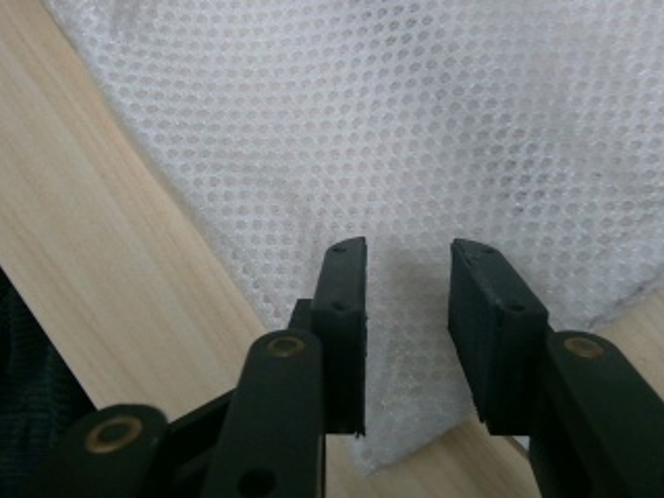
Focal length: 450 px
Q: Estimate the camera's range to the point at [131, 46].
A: 14.2 cm.
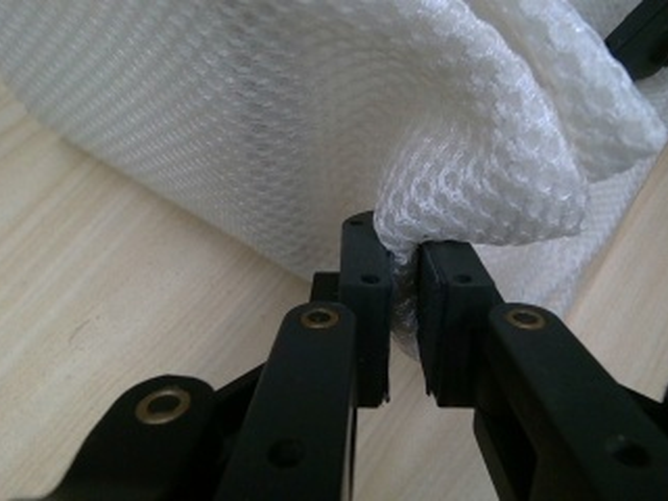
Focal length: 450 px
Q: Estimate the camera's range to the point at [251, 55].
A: 10.5 cm.
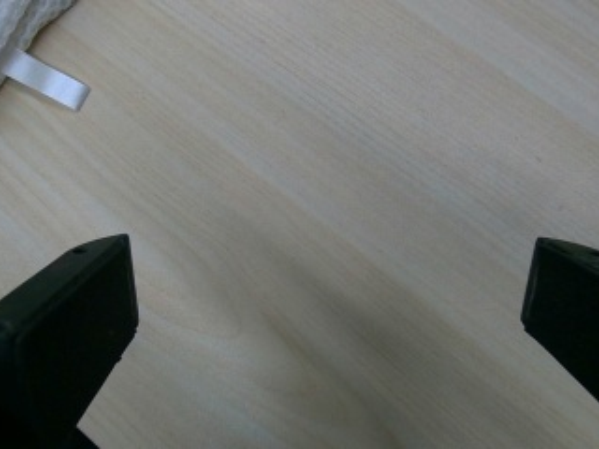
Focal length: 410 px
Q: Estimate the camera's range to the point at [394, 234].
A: 14.1 cm.
